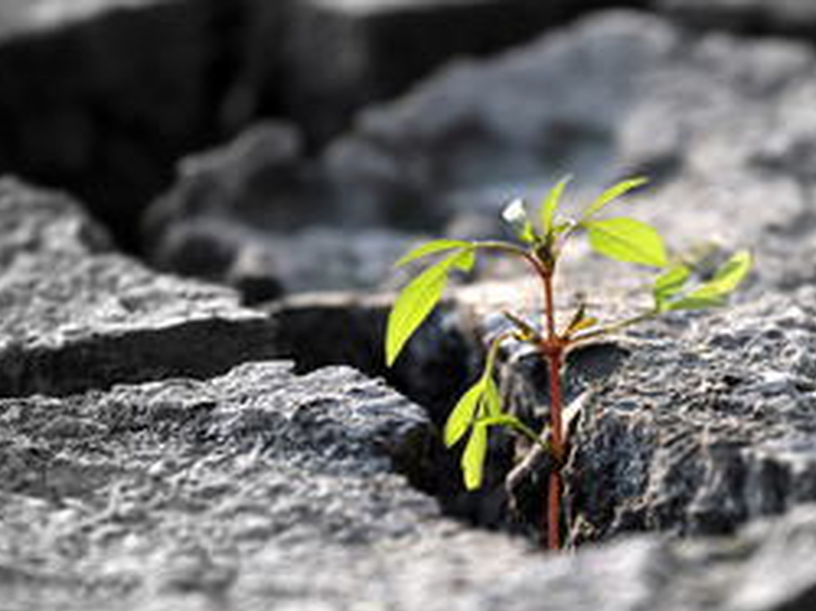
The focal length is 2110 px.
1. Determine whether the plant stem @ (x=556, y=416) is located at a distance greater than 30 centimetres from the camera. Format: JSON
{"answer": true}
2. Determine whether the spot at (x=781, y=325) is located at a distance greater than 110 centimetres from the camera. Format: JSON
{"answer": false}
3. Determine whether the green leaf @ (x=416, y=305) is located at a distance greater than 62 centimetres from the camera. Format: JSON
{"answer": false}
4. Determine whether the spot at (x=719, y=344) is located at a distance greater than 30 centimetres from the camera. Format: JSON
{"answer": true}
5. Determine whether the spot at (x=644, y=161) is located at a distance greater than 28 centimetres from the camera. Format: JSON
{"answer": true}
6. Determine whether the spot at (x=40, y=269) is located at a distance greater than 88 centimetres from the camera. Format: JSON
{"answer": false}
